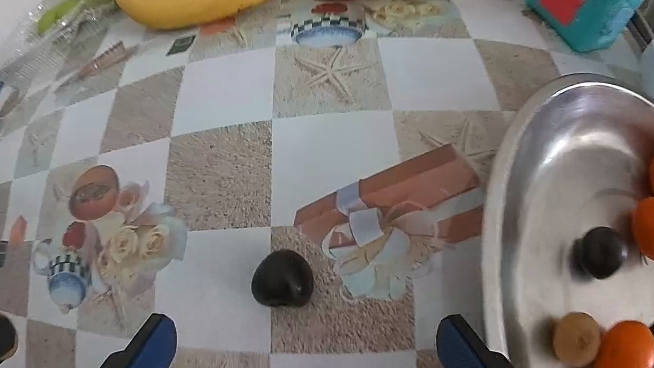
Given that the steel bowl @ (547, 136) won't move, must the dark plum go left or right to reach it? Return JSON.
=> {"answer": "right"}
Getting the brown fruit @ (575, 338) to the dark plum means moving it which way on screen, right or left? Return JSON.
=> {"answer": "left"}
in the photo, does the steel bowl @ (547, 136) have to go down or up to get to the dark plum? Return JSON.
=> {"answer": "down"}
